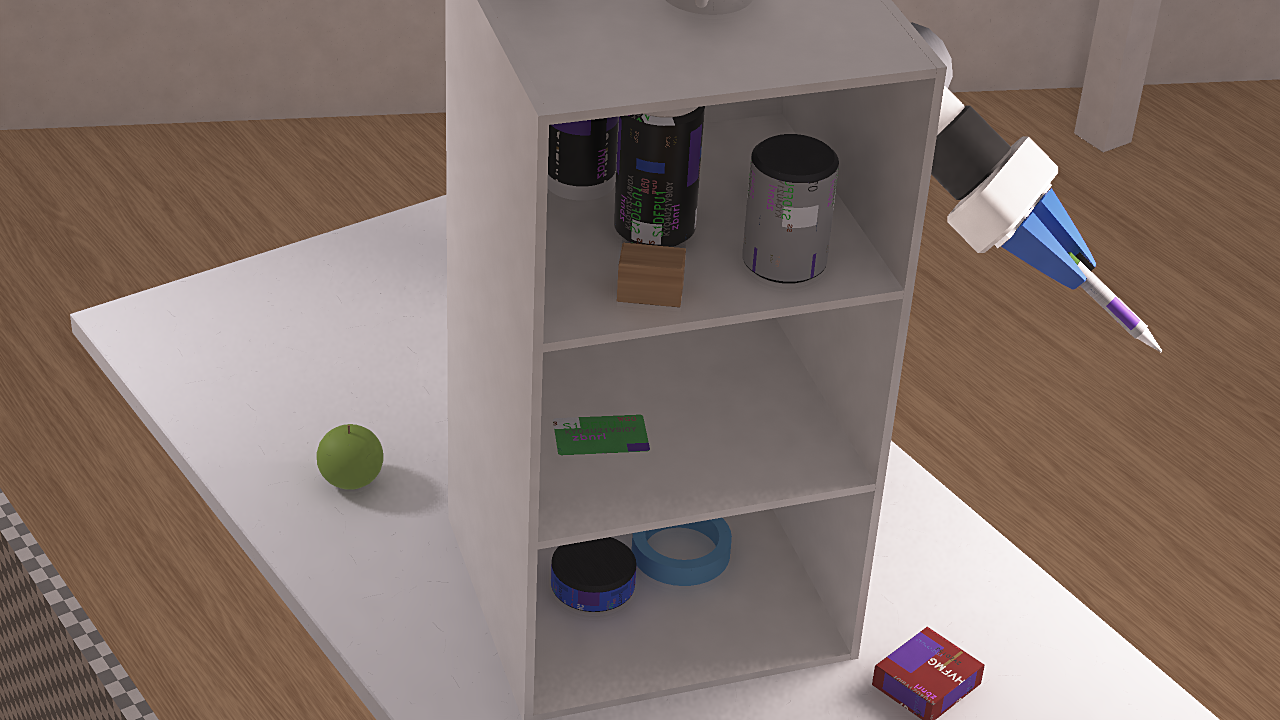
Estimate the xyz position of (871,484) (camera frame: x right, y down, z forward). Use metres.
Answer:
(0.213, 0.115, 2.041)

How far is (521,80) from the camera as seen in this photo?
173.1cm

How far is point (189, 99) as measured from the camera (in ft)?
15.24

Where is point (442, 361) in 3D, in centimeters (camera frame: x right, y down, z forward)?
(-22.5, 0.2, 253.2)

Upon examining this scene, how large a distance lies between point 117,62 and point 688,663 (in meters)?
2.81

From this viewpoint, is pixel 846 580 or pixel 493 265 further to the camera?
pixel 846 580

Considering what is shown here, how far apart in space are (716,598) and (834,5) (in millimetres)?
658

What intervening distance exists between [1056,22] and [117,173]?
2041mm

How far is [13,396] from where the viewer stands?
3.92 m

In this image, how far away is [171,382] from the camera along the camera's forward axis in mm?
2477

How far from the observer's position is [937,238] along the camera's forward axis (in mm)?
4463

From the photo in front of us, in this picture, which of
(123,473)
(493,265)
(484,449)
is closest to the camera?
(493,265)

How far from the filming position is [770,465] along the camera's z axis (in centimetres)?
205.5

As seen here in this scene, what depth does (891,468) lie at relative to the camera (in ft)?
7.93

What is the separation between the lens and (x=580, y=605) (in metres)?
2.19

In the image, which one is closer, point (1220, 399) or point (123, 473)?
point (123, 473)

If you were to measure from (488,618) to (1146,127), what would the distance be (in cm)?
304.7
